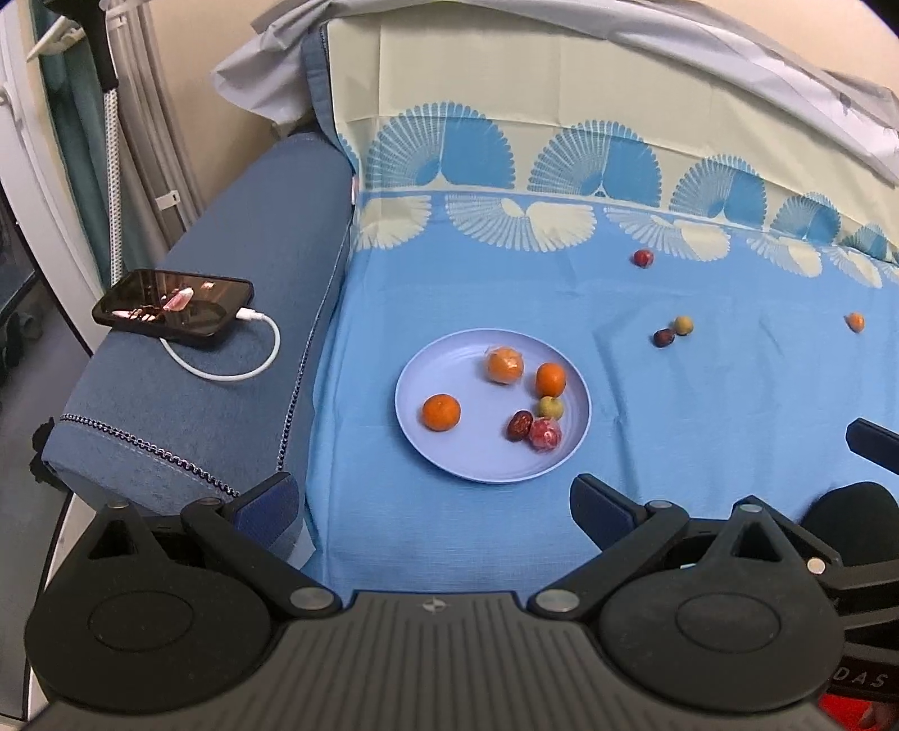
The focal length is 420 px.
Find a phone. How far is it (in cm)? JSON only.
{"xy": [173, 305], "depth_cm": 30.1}
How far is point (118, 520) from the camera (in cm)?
7.2
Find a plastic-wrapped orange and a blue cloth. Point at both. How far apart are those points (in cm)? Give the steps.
Plastic-wrapped orange: at (504, 361), depth ≈ 43.6 cm
Blue cloth: at (750, 402), depth ≈ 41.4 cm
Gap across the image ≈ 32.4 cm
Depth gap = 43.6 - 41.4 = 2.2 cm
Distance = sqrt(gap across the image^2 + depth gap^2) = sqrt(32.4^2 + 2.2^2) = 32.5 cm
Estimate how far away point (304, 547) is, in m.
0.319
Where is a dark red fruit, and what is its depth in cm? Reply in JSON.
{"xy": [641, 257], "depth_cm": 59.0}
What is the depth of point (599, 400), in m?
0.435
